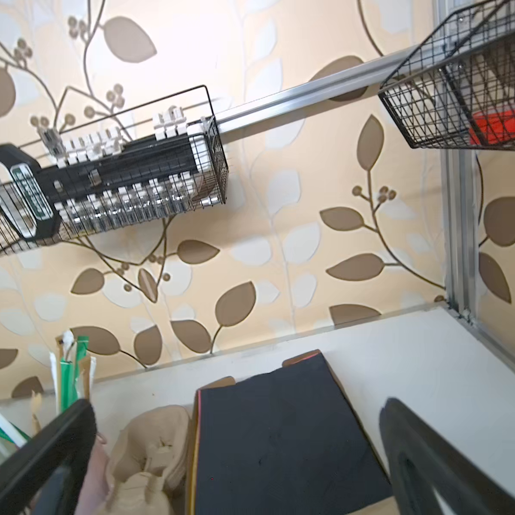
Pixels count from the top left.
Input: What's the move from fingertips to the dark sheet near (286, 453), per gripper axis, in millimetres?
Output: 62 millimetres to the right; 254 millimetres down; 141 millimetres forward.
